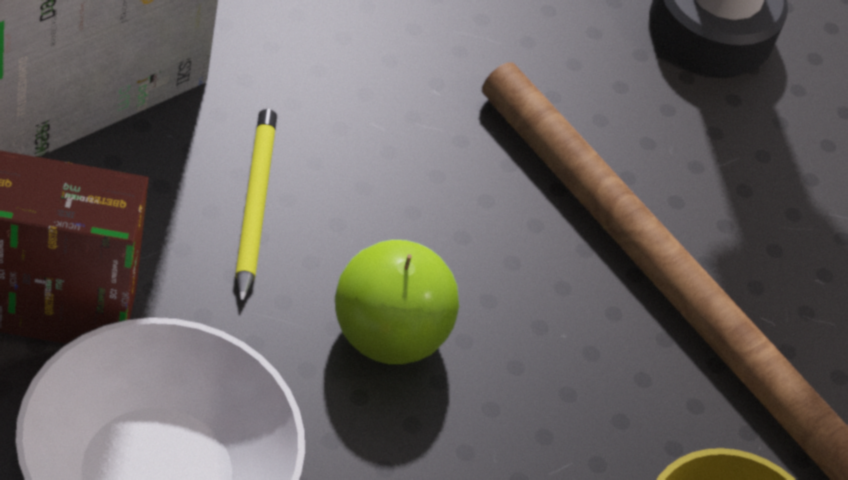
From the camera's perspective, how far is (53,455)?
1.009 m

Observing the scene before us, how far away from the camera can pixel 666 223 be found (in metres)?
1.179

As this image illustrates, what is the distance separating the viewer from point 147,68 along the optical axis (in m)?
1.136

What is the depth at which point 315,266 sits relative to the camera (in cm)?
112.0

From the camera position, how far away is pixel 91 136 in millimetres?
1147

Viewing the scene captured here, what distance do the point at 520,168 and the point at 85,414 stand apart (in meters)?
0.294

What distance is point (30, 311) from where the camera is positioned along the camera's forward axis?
104.5cm

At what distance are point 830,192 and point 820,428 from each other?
0.597ft

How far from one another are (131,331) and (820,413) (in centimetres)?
35.0

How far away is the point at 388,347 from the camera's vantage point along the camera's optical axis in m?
1.057

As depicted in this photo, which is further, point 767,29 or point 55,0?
point 767,29

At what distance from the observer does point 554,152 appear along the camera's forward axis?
117.0 cm

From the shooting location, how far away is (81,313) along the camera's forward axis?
1.042 meters

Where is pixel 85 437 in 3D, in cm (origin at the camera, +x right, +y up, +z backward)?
(-16.3, -9.5, -102.8)

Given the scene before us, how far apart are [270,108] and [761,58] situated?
0.293 m

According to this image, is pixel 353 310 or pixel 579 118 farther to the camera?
pixel 579 118

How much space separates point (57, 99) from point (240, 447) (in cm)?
21.2

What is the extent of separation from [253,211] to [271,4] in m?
0.161

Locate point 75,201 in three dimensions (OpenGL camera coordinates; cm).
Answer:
(-16.4, 1.8, -100.2)

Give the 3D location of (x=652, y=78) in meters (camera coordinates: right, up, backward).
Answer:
(0.133, 0.094, -1.244)

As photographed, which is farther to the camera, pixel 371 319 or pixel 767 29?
pixel 767 29
